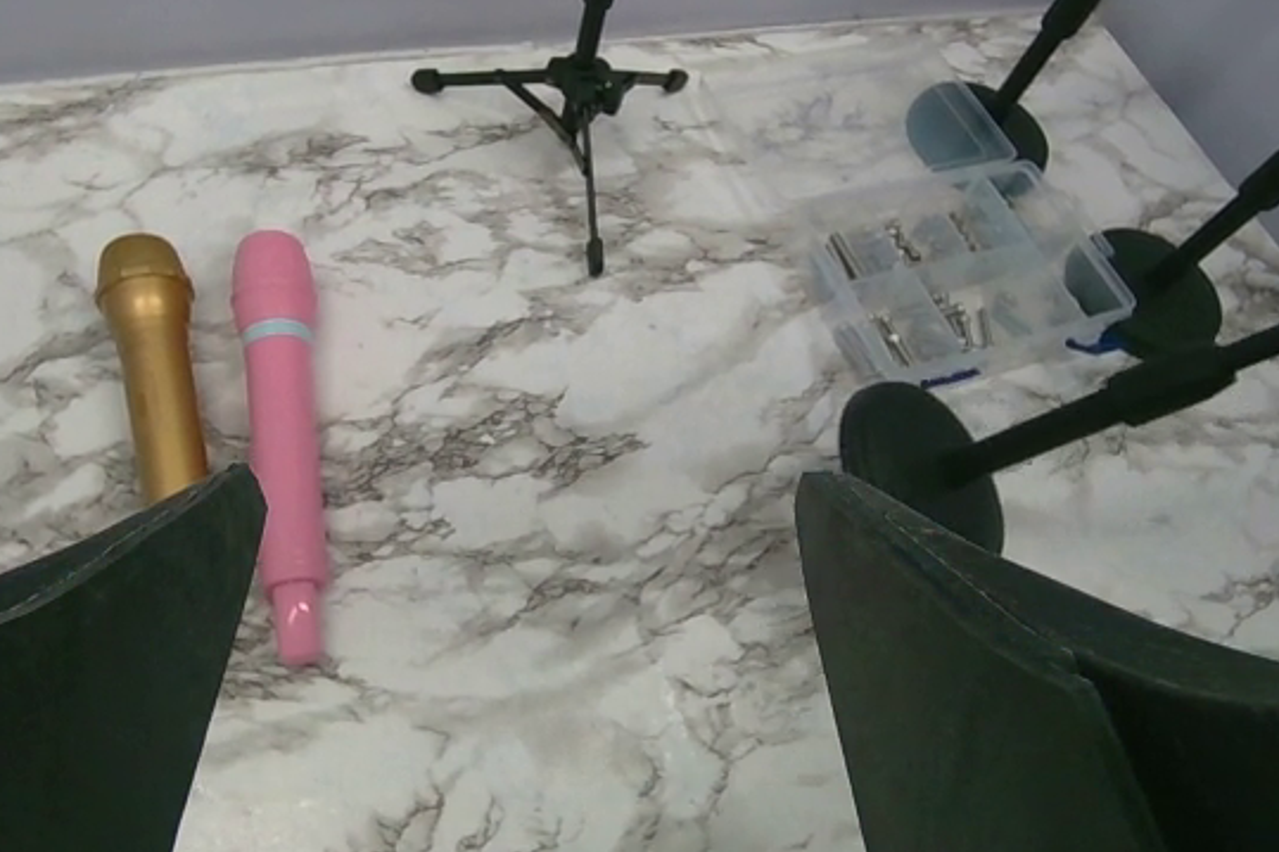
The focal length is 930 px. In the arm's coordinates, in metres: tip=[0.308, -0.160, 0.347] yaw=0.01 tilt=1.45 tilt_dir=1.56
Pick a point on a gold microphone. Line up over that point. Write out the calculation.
Gold microphone: at (143, 281)
Going straight down, the gripper lands at: (432, 808)
Gap right in the image ~ -0.173 m
Gap up in the image ~ 0.241 m
Image right, in the arm's axes = (cos(yaw), sin(yaw)) = (cos(0.01), sin(0.01)) = (1.000, 0.010)
Image up, in the arm's axes = (-sin(yaw), cos(yaw)) = (-0.010, 1.000)
Move = gap right * image right + gap up * image up = -0.173 * (1.000, 0.010) + 0.241 * (-0.010, 1.000) = (-0.175, 0.239) m
New position = tip + move = (0.308, -0.160) + (-0.175, 0.239) = (0.133, 0.079) m
Length of the move = sqrt((-0.175)**2 + 0.239**2) = 0.296 m
Lined up before the move (within 0.02 m)? 0.296 >= 0.02, so no
